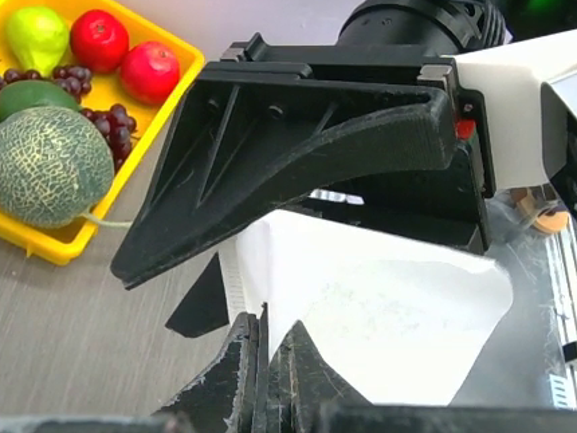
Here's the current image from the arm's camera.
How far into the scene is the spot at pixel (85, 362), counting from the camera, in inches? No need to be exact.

21 in

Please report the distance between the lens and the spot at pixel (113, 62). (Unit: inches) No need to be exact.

28 in

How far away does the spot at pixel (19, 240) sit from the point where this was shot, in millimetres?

530 mm

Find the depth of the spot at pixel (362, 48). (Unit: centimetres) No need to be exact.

18 cm

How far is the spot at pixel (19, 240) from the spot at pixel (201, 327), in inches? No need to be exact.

16 in

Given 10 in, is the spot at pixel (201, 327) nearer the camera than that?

yes

